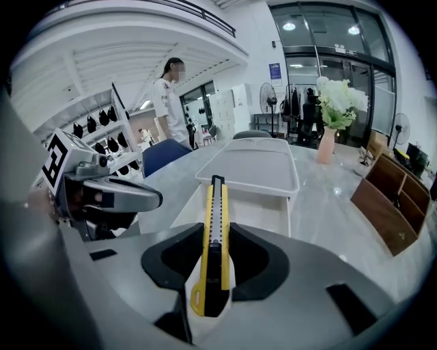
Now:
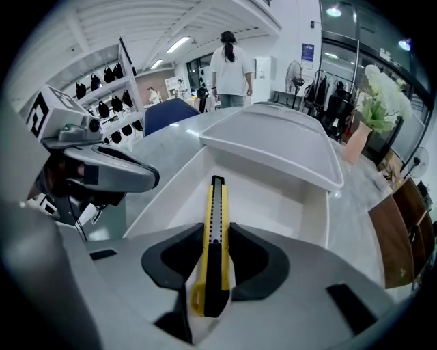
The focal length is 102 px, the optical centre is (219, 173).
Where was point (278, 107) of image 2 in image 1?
[252, 139]
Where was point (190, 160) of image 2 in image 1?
[193, 195]
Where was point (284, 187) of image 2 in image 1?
[264, 202]
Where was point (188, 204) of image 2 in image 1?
hidden
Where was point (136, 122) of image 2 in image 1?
[132, 162]
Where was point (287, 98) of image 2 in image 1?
[266, 118]
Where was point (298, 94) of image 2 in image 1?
[275, 112]
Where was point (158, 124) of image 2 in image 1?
[155, 164]
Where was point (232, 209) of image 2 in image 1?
hidden
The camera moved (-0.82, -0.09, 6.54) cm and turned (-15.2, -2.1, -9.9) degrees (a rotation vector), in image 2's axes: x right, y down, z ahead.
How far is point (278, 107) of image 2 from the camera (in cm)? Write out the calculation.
Same point in image 1: (252, 139)
Lens distortion: too large to triangulate
Depth ≈ 23.8 cm
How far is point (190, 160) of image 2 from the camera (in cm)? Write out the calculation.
Same point in image 1: (193, 195)
Lens distortion: small
Without the rotation = (193, 195) rotated by (15.2, 2.1, 9.9) degrees = (196, 163)
Disparity in x = 196 − 190 = 6 px, too small to triangulate
Depth ≈ 13.0 cm
